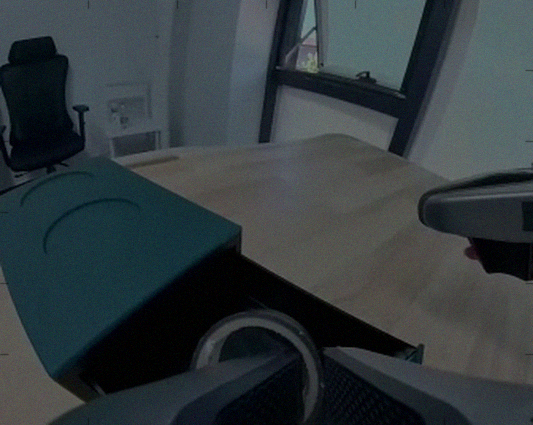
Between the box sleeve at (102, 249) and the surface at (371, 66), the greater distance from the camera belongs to the surface at (371, 66).
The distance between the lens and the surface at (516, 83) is 0.555 metres.
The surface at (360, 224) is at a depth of 0.338 metres.
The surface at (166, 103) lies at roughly 1.759 metres from the camera.
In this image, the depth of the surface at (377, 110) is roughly 1.000 metres.
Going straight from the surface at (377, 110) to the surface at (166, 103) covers 1.523 metres.
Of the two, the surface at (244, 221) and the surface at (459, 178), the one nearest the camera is the surface at (244, 221).
